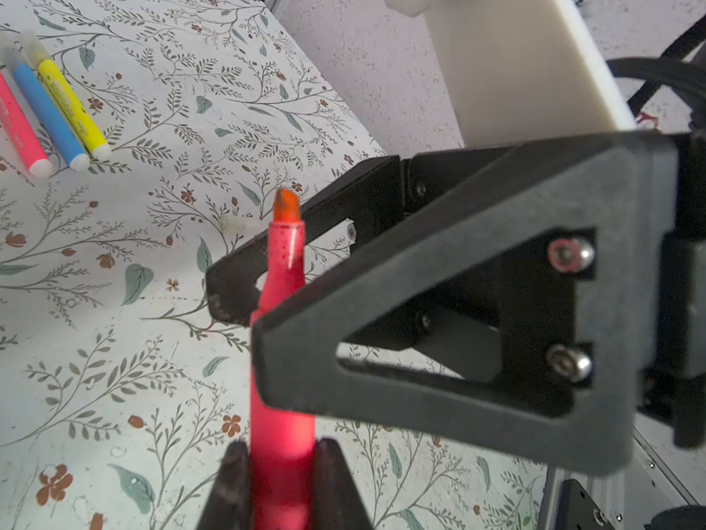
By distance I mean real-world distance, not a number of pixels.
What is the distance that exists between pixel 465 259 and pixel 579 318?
1.08 inches

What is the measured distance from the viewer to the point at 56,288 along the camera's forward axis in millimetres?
233

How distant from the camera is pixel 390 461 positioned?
344 millimetres

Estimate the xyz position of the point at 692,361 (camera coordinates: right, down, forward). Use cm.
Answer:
(6.8, 1.8, 9.7)

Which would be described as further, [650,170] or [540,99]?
[540,99]

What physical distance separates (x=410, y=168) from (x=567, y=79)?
0.050 m

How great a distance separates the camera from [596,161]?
3.28 inches

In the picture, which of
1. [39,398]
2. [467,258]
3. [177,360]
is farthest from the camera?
[177,360]

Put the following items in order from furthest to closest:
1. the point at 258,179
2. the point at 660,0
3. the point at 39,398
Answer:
the point at 660,0 → the point at 258,179 → the point at 39,398

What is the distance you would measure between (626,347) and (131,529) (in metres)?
0.238

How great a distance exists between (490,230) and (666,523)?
0.379m

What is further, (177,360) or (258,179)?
(258,179)

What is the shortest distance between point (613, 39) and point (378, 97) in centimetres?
30.5

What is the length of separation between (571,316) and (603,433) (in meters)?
0.024

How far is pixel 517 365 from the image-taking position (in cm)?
10.3

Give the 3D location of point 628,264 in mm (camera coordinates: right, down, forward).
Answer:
(52, -1, 88)

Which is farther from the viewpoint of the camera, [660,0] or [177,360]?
[660,0]

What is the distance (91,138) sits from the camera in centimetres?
28.5

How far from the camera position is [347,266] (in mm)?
82

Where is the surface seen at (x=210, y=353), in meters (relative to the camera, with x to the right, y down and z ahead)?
(-0.105, 0.060, 0.283)

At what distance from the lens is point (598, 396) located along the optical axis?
9.4 cm

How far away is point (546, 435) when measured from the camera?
0.094 m

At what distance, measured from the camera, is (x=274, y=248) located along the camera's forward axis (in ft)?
0.289
